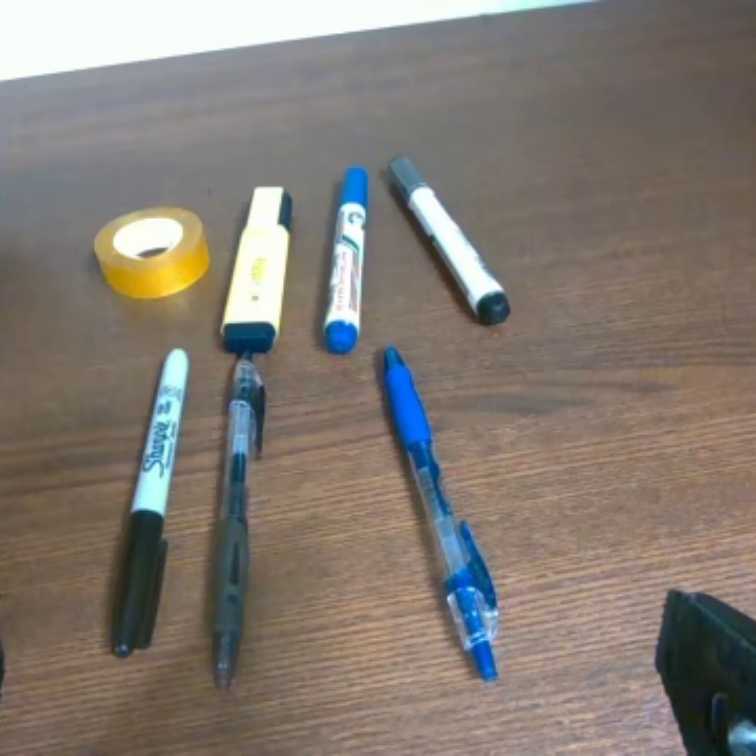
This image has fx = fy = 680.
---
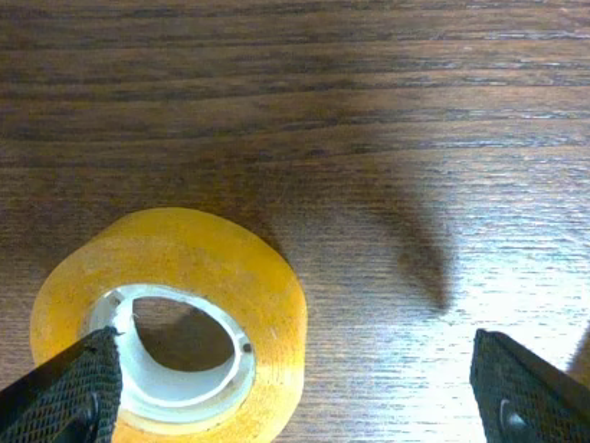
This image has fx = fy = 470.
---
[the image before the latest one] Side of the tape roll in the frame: left.
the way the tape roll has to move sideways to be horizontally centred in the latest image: right.
